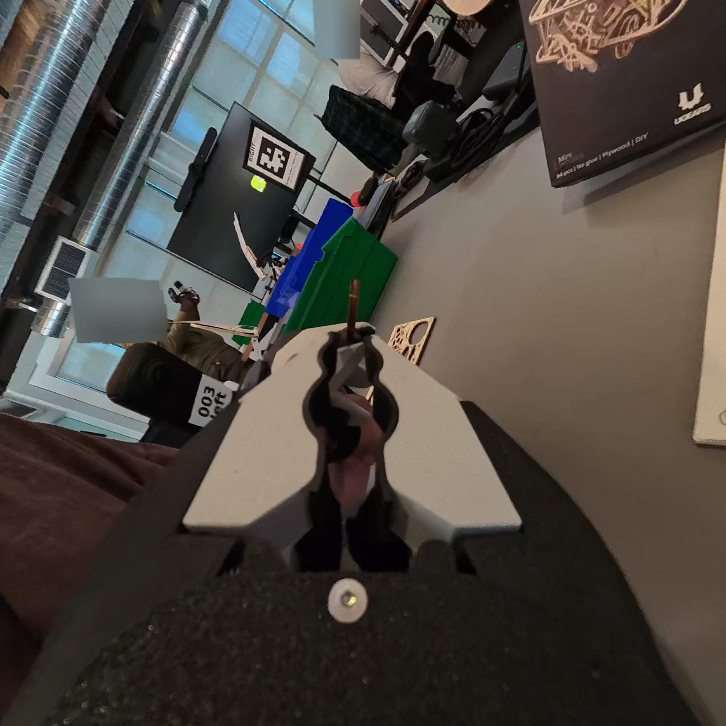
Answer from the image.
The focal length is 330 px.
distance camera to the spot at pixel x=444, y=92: 261.9 cm
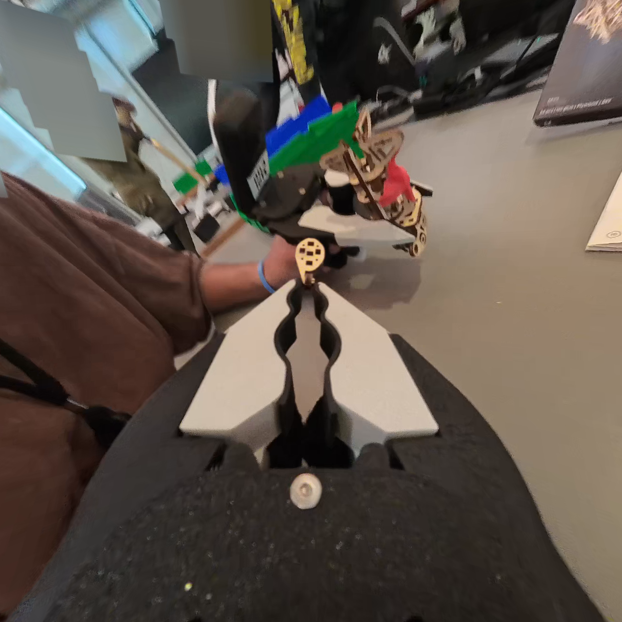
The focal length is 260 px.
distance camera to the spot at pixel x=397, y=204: 21.4 cm
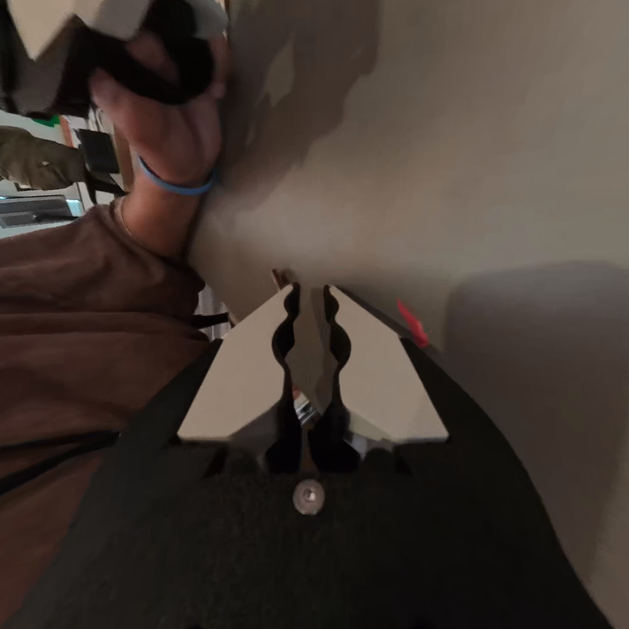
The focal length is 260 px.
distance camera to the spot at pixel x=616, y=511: 7.7 cm
